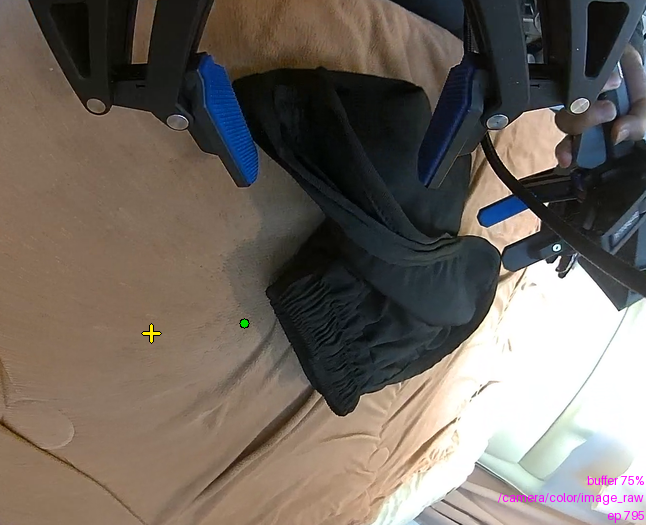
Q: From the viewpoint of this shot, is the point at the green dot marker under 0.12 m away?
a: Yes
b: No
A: b: No
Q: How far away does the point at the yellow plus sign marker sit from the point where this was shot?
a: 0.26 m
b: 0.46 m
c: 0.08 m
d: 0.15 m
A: d: 0.15 m
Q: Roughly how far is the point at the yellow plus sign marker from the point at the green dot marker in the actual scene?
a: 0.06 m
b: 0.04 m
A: a: 0.06 m
